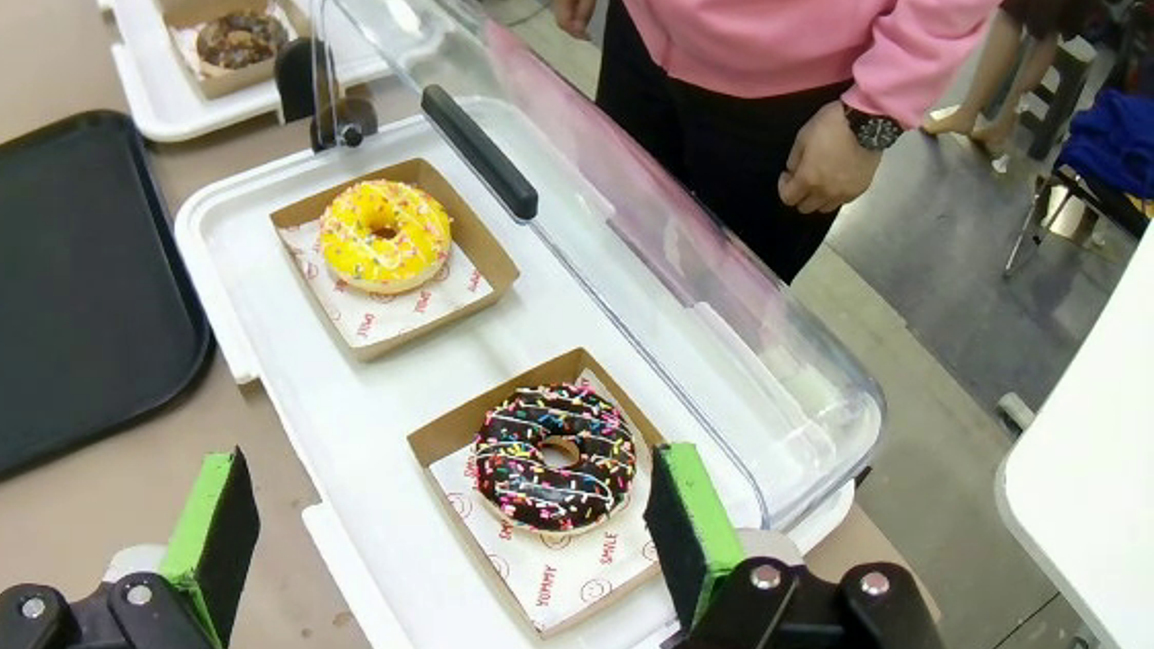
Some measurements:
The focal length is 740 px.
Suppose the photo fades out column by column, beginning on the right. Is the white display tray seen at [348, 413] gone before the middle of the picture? No
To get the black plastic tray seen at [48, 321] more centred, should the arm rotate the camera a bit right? No
